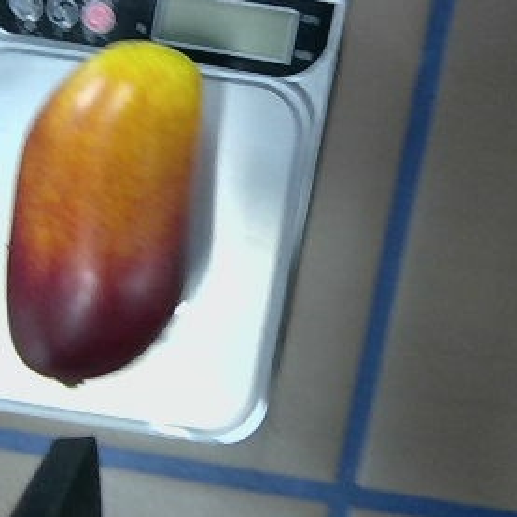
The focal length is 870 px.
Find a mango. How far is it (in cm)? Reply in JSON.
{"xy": [105, 183], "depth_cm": 28.1}
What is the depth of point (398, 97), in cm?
36.0
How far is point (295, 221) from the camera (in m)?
0.331
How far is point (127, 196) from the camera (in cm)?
28.3
